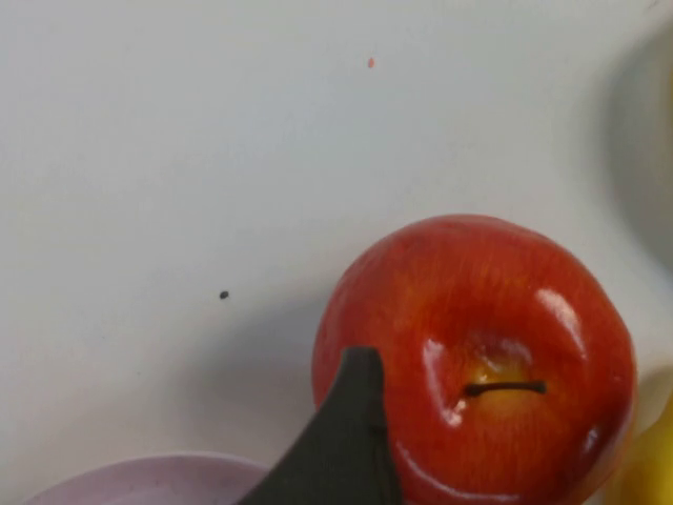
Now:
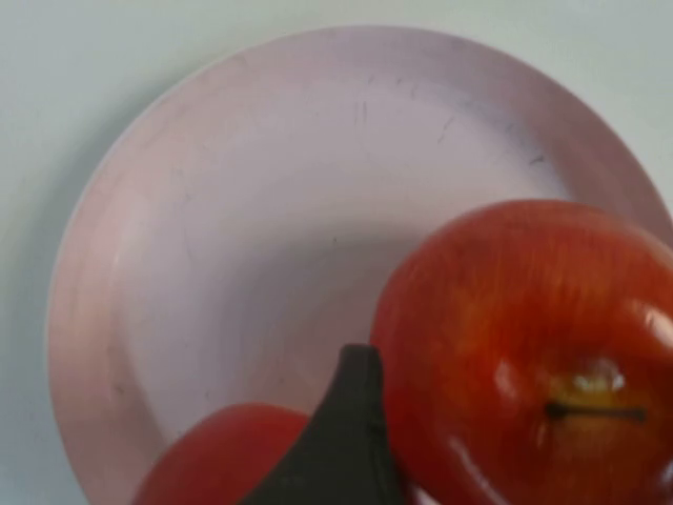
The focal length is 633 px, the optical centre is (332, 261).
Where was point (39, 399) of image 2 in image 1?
out of view
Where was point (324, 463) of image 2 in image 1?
on the gripper
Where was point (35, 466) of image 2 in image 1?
out of view
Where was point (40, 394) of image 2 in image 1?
out of view
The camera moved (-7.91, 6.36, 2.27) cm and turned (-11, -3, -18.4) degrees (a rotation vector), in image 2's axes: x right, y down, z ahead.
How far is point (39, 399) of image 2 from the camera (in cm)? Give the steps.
Same point in image 1: out of view, so can't triangulate
Depth ≈ 22.6 cm
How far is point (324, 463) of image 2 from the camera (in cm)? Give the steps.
Same point in image 1: it moves with the camera, so can't triangulate
Depth ≈ 7.1 cm
